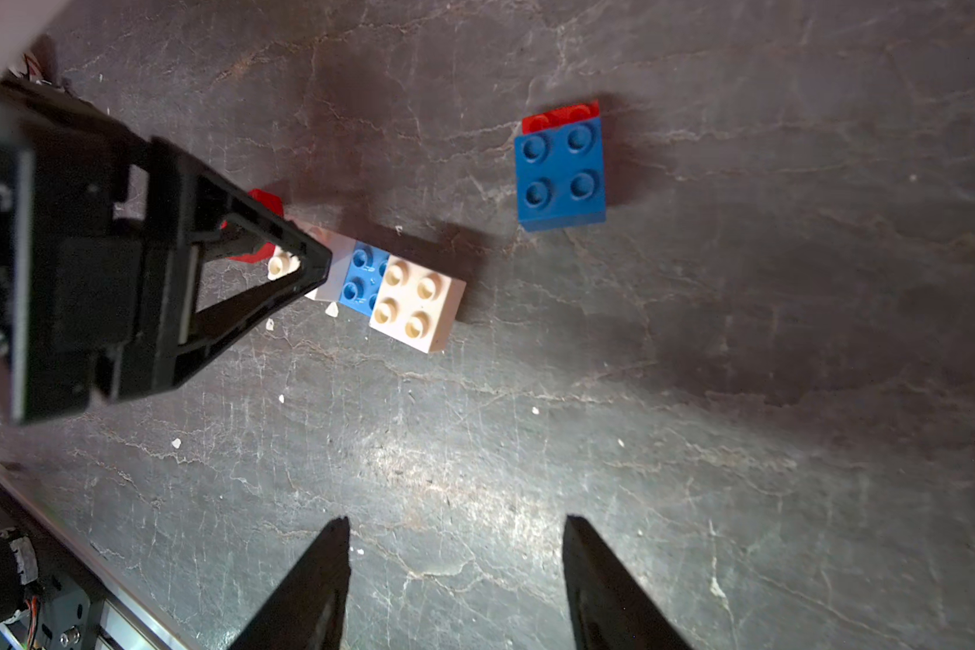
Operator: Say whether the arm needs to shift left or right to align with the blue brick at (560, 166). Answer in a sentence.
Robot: To center on the blue brick at (560, 166), the arm must translate right.
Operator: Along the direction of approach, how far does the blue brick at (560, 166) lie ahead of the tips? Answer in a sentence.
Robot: Projected onto the approach axis, the distance from the fingertips to the blue brick at (560, 166) comes to 0.093 metres.
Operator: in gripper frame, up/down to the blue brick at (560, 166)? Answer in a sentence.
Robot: For the arm to point straight at the blue brick at (560, 166), its up/down shift in the gripper's own frame is 0.071 metres up.
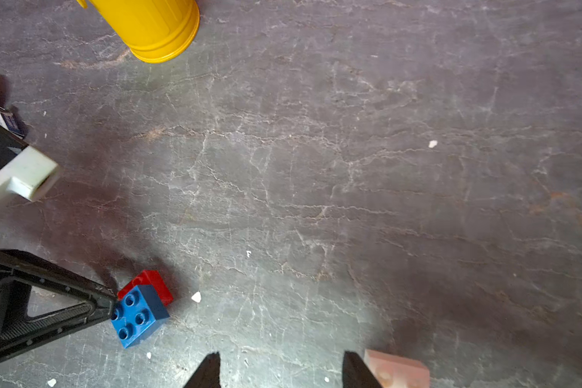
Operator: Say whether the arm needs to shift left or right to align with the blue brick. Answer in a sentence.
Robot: To center on the blue brick, the arm must translate left.
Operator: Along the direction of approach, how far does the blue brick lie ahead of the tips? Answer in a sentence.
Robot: Projected onto the approach axis, the distance from the fingertips to the blue brick comes to 0.083 metres.
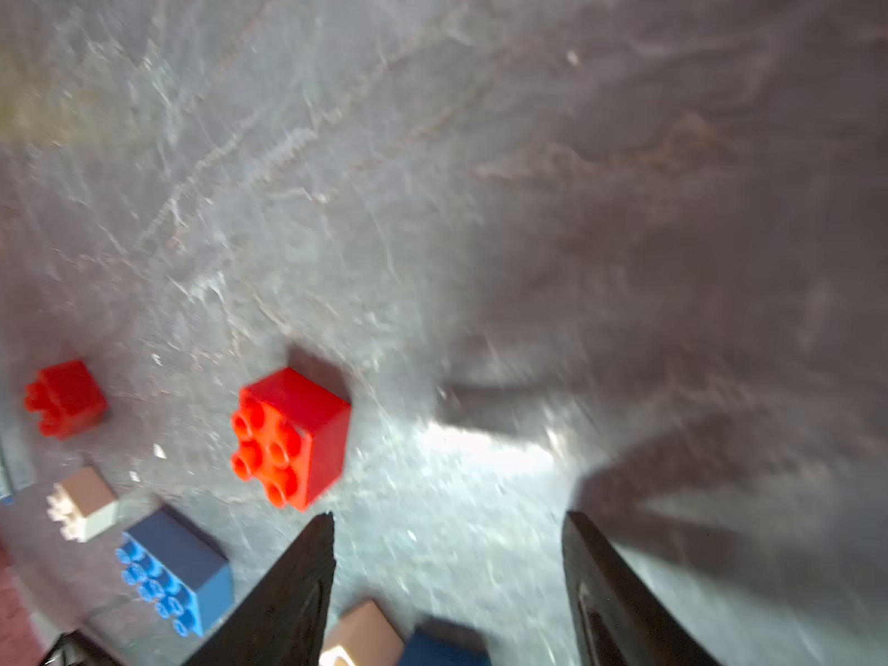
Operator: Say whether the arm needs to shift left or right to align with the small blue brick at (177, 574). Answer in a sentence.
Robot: To center on the small blue brick at (177, 574), the arm must translate left.
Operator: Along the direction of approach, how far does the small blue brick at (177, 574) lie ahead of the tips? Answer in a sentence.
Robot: Projected onto the approach axis, the distance from the fingertips to the small blue brick at (177, 574) comes to 0.056 metres.
